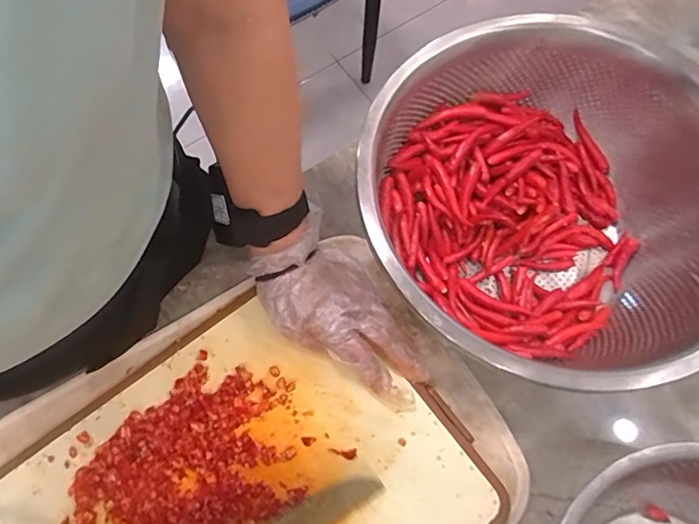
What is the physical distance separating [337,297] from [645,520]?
291mm

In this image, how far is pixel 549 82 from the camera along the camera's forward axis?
486mm

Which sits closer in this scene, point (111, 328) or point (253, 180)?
point (253, 180)

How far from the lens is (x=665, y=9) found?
1.972ft

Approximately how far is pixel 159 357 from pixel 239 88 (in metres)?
0.25

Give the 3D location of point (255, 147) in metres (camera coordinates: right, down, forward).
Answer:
(-0.062, -0.074, 0.328)

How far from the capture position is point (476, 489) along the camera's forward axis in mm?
425

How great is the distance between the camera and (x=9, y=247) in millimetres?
184

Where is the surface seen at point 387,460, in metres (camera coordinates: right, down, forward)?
(0.027, 0.156, 0.427)

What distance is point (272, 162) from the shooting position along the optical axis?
34.1cm

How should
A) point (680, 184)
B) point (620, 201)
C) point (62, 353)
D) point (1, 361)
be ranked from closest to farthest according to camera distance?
point (1, 361) → point (62, 353) → point (680, 184) → point (620, 201)

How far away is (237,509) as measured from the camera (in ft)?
1.31

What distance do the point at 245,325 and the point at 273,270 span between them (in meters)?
0.07

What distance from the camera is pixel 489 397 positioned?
467mm

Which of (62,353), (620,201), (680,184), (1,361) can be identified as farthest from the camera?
(620,201)

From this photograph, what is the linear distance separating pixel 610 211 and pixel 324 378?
11.86 inches

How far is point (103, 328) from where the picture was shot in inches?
16.08

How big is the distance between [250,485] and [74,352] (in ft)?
0.59

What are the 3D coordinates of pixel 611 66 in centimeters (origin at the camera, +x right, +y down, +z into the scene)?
(21.0, -16.1, 45.5)

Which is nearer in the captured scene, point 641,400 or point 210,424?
point 210,424

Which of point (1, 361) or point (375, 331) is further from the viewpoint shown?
point (375, 331)

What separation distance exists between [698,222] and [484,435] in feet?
0.77

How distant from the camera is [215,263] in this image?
19.06 inches
